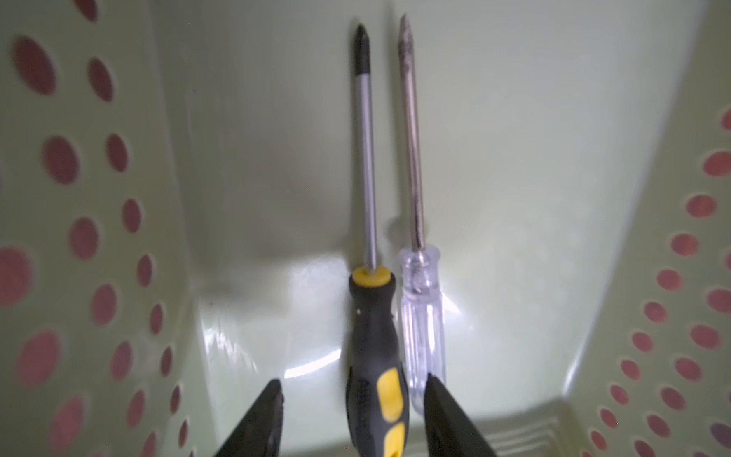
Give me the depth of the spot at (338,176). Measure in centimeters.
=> It's roughly 10.2 centimeters from the lens.
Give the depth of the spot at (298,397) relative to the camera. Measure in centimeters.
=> Approximately 13.2 centimeters.
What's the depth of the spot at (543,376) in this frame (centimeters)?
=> 16.0 centimeters.
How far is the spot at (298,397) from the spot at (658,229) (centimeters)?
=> Straight line: 17.6 centimeters.
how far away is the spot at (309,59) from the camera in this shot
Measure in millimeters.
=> Roughly 88 millimeters.
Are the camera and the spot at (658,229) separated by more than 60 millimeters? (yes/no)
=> yes
